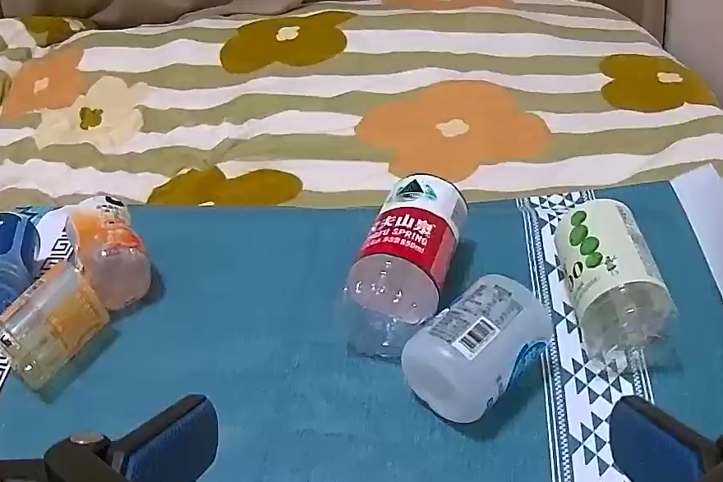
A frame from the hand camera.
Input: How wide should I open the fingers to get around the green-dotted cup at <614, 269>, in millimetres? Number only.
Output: 61
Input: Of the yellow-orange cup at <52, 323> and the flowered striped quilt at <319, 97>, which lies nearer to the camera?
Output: yellow-orange cup
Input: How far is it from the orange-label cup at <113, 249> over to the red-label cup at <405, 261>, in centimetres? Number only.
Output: 21.4
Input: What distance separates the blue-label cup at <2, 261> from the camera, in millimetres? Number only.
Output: 403
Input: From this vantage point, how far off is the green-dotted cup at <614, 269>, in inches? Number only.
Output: 14.4
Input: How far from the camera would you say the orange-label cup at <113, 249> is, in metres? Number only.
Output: 0.410
